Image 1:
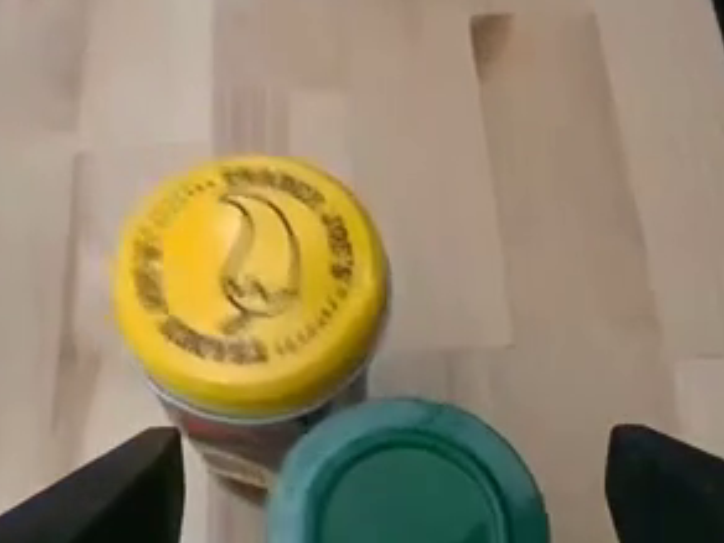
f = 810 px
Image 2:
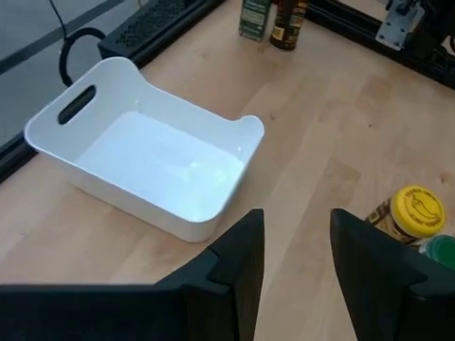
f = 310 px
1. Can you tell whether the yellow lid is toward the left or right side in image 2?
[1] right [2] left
[1]
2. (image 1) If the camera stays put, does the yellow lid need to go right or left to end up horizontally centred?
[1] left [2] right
[2]
